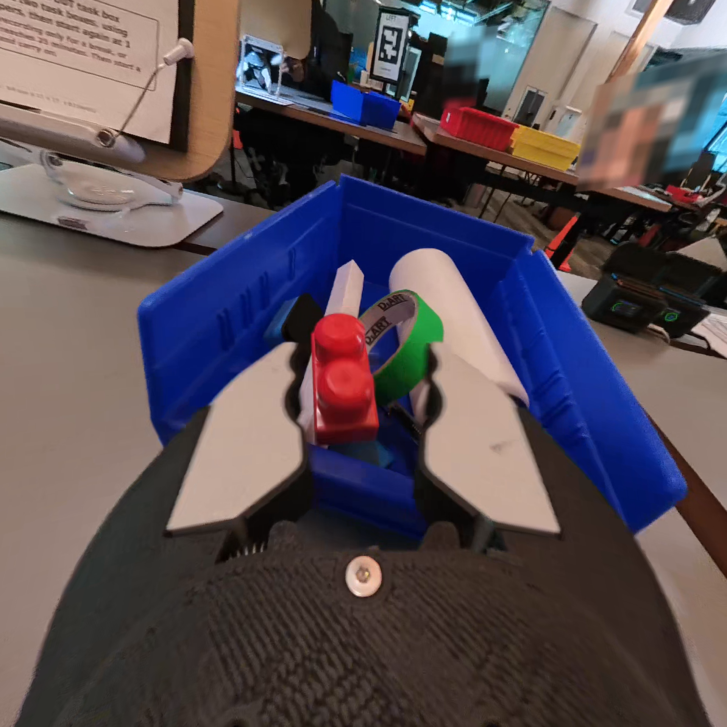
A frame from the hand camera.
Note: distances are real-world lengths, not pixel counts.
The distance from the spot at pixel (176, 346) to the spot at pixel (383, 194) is 26.8 centimetres.
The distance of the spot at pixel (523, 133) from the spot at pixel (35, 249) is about 168.2 centimetres.
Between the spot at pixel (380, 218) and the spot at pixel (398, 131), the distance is 147.7 centimetres.
